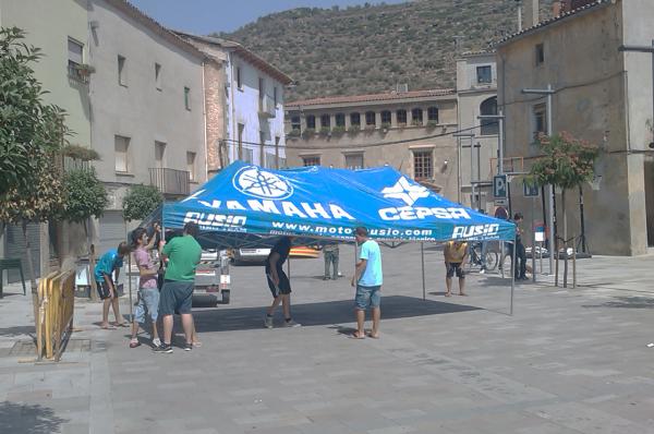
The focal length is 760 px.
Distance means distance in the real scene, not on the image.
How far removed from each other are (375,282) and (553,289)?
7920mm

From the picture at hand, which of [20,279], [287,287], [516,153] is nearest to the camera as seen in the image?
[287,287]

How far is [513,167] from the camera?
115 ft

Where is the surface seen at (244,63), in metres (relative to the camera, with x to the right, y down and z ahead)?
(-4.95, -9.22, 45.59)

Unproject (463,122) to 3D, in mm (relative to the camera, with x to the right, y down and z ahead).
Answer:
(9930, -6844, 54969)

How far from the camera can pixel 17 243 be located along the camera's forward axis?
77.2 ft

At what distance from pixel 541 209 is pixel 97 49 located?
2044 centimetres

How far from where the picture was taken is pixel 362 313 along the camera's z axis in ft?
37.4

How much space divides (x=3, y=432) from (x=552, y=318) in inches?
364

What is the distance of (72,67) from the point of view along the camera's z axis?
26.5 metres

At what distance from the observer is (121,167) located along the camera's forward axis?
101 ft

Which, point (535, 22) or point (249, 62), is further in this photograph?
point (249, 62)

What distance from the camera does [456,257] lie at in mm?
16750

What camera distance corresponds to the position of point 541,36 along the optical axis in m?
32.9

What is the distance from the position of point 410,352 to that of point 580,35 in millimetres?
23906

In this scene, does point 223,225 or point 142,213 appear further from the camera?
point 142,213

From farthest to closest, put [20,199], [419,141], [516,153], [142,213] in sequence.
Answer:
[419,141]
[516,153]
[142,213]
[20,199]

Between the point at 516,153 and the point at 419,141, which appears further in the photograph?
the point at 419,141

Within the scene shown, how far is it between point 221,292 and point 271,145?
1370 inches

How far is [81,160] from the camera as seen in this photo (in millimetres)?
25328

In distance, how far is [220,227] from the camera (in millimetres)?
11625

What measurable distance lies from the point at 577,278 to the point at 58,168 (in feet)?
45.3

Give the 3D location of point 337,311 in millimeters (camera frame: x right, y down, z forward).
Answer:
(204, 1858, 14922)
